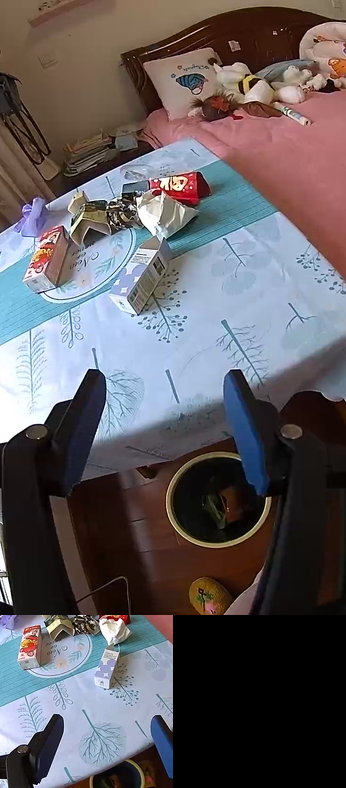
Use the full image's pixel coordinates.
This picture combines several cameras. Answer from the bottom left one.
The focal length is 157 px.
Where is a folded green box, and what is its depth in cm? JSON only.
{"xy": [59, 626], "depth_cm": 39.5}
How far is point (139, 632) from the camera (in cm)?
46.6
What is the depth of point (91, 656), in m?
0.401
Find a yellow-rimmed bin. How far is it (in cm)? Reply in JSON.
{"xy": [116, 783], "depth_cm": 69.6}
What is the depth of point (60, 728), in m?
0.108
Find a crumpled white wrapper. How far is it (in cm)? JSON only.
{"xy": [115, 628], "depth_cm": 38.9}
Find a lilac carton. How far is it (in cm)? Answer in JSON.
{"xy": [106, 670], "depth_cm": 33.4}
